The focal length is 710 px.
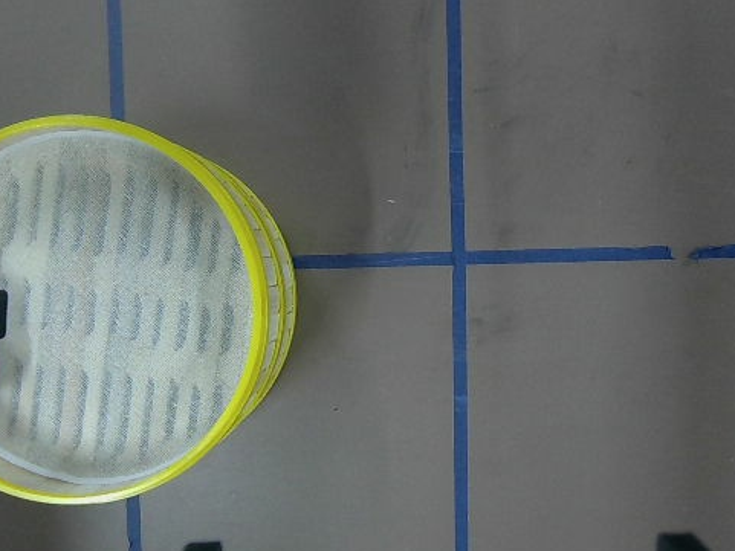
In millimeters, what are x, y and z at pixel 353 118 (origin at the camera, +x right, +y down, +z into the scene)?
(-10, -113, 508)

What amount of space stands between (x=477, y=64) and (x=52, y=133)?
28.3cm

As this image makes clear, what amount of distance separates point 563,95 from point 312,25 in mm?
185

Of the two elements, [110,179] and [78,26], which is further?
[78,26]

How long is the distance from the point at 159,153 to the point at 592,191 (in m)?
0.30

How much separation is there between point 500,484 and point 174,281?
276 millimetres

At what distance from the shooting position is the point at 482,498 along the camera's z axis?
0.52 metres

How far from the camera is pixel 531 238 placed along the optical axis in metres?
0.51

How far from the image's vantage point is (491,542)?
0.52 meters

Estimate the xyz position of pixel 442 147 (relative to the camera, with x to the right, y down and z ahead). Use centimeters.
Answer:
(5.4, -9.2, 50.6)

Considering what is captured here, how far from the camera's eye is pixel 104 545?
53.1cm

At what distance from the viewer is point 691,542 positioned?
135mm

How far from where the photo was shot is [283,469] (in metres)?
0.52

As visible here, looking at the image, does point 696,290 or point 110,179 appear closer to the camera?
point 110,179

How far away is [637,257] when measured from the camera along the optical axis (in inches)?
19.87

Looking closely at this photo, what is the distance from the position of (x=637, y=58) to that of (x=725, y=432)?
279 millimetres

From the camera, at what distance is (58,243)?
43.3 cm

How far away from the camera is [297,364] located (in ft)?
1.70

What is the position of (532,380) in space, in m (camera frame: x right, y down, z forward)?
(0.121, 0.077, 0.513)

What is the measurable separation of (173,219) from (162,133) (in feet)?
0.37

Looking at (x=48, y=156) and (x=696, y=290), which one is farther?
(x=696, y=290)
